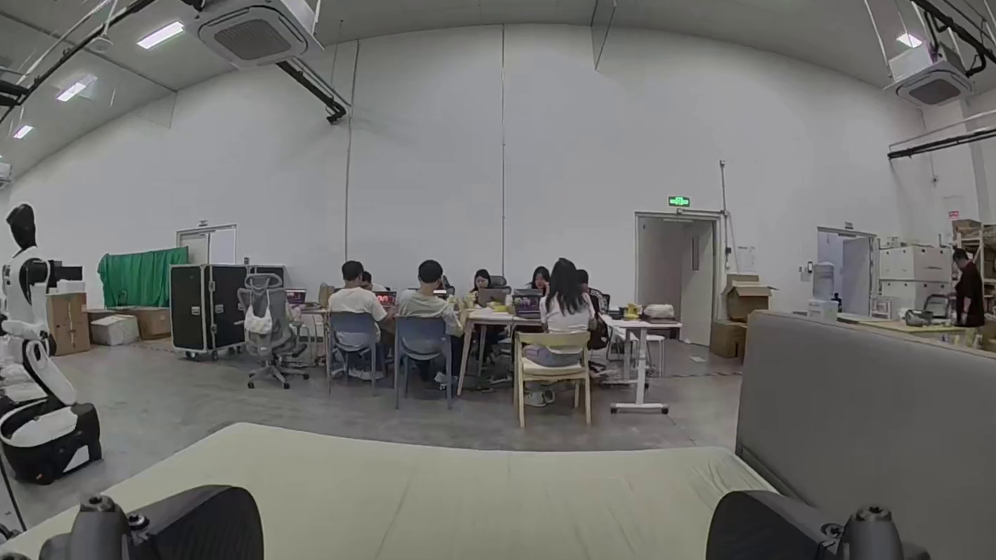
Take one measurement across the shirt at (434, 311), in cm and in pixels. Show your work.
Actual size: about 53.2 cm
Endpoints: (398, 299), (460, 320)
Size in the image = sqrt((460 - 398)^2 + (320 - 299)^2) = 65 px
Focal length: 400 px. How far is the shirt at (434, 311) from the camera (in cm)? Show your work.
Depth = focal length * actual size / size in the image = 400 * 53.2 / 65 = 327.4 cm
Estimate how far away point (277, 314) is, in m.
3.677
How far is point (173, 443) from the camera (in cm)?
209.2
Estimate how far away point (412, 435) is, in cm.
271.0
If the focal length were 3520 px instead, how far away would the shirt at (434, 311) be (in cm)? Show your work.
Depth = focal length * actual size / size in the image = 3520 * 53.2 / 65 = 2881.0 cm
